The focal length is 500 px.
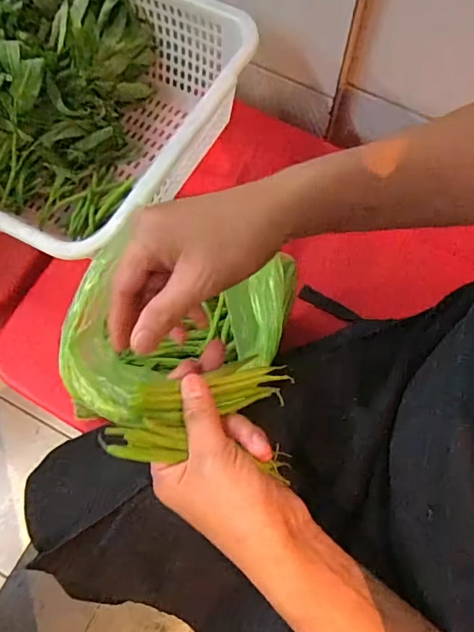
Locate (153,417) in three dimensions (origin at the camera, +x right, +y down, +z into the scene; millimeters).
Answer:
(-55, 68, 324)

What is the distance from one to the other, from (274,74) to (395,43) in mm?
152

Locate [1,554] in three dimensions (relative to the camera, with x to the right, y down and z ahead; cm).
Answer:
(-50.6, 51.5, 103.6)

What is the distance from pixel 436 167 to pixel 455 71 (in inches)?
14.03

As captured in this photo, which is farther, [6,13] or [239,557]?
[6,13]

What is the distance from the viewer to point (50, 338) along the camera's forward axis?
0.59 metres

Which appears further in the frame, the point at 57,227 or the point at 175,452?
the point at 57,227

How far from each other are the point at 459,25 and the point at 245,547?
586mm

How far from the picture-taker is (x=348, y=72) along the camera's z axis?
0.64 m

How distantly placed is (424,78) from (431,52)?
3.3 centimetres

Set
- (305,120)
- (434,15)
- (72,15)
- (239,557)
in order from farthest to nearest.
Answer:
(305,120) > (72,15) > (434,15) > (239,557)

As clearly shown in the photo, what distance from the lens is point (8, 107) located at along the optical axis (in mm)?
577

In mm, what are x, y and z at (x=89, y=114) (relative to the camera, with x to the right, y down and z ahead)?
(-179, -244, 619)

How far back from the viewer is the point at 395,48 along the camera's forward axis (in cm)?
60.0

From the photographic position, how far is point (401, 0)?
54.9cm

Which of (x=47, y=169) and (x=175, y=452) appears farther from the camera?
(x=47, y=169)

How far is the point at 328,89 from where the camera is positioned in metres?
0.66

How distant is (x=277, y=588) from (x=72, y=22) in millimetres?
650

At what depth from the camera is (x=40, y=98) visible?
586 millimetres

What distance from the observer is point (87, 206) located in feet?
2.03

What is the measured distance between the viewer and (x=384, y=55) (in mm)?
611

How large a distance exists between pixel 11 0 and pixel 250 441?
62.2 centimetres

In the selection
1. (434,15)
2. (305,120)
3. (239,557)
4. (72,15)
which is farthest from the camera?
(305,120)
